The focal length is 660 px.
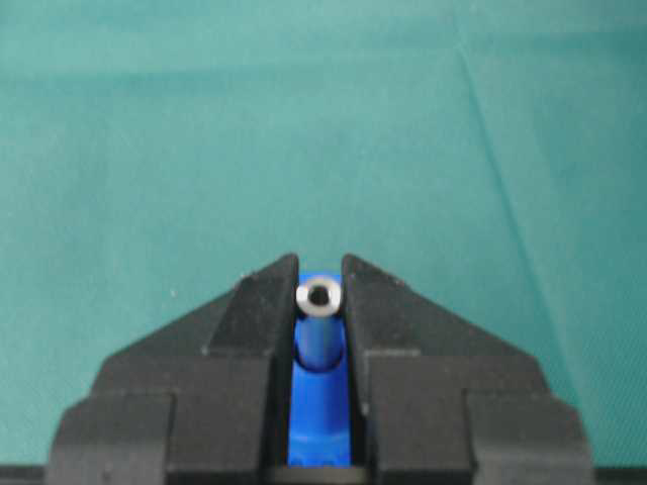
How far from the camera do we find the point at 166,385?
0.283 feet

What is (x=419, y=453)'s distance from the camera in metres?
0.078

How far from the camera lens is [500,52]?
0.302m

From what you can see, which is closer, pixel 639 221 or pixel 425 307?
pixel 425 307

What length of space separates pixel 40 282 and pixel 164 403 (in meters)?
0.177

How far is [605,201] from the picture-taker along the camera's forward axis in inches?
10.15

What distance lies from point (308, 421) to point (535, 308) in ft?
0.347

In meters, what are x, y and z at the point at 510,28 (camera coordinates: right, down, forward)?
(0.090, -0.106, 0.311)

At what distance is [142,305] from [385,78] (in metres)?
0.146

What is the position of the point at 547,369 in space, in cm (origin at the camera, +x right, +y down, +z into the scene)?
(7.7, 4.0, 22.1)

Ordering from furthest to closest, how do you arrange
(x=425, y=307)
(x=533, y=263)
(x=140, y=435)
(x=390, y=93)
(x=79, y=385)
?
(x=390, y=93)
(x=533, y=263)
(x=79, y=385)
(x=425, y=307)
(x=140, y=435)

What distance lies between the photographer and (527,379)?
0.087 m

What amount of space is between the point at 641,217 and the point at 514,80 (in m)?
0.083

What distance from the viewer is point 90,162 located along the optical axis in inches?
10.52

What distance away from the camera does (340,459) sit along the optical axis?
6.78 inches

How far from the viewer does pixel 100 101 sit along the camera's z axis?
285 millimetres

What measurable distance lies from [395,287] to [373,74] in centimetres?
18.8

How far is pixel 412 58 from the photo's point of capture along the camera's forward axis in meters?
0.300

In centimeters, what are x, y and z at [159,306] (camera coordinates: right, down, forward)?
(-5.7, 1.9, 23.3)

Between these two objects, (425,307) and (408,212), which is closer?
(425,307)

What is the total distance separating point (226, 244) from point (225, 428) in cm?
17.1

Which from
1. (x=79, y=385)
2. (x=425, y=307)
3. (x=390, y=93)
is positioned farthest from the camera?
(x=390, y=93)

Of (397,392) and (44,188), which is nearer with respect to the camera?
(397,392)
